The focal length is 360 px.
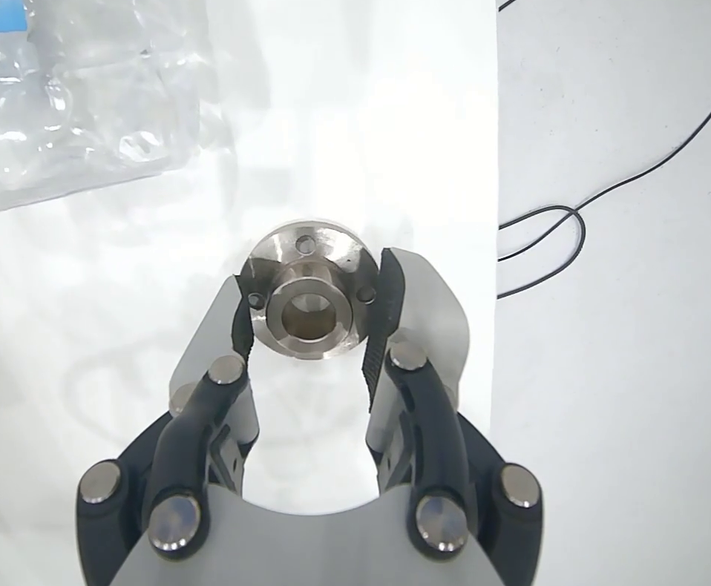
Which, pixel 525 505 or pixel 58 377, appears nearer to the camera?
pixel 525 505

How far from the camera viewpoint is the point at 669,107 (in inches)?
25.20

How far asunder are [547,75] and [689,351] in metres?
0.71

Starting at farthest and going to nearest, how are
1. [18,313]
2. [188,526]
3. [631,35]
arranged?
[631,35] → [18,313] → [188,526]

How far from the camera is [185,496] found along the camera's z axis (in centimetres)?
6.4

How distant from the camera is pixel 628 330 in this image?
82.0cm

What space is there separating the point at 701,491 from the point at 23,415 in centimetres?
150.9

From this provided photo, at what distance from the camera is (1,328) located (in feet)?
0.47

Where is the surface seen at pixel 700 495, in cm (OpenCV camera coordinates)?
(97.1, 57.2, 103.6)

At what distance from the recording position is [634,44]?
0.59m

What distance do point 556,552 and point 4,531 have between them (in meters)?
1.33

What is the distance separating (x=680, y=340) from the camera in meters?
0.84

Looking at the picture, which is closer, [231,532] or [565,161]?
[231,532]

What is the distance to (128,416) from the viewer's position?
0.17 m

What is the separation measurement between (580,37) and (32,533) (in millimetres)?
909

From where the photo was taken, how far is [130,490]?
0.07 metres

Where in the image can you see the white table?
[341, 91]

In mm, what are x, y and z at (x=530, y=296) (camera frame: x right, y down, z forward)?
(362, 18, 774)
